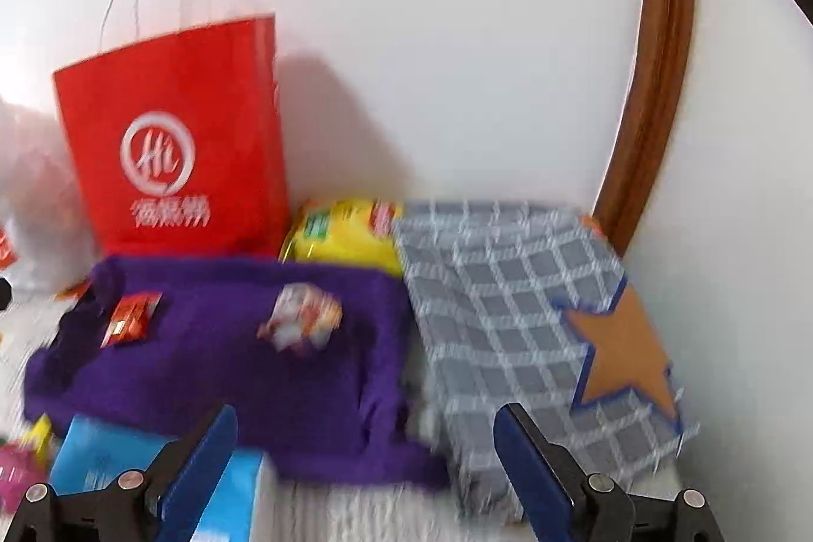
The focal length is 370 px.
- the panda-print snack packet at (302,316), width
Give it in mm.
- about 51 mm
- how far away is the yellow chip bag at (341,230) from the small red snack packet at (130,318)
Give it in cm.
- about 23.5 cm
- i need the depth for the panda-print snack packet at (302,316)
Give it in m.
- about 0.270 m
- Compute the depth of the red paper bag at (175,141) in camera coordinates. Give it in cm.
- about 27.5 cm
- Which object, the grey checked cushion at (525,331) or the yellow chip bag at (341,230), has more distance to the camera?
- the yellow chip bag
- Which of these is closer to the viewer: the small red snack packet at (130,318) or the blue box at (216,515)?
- the blue box
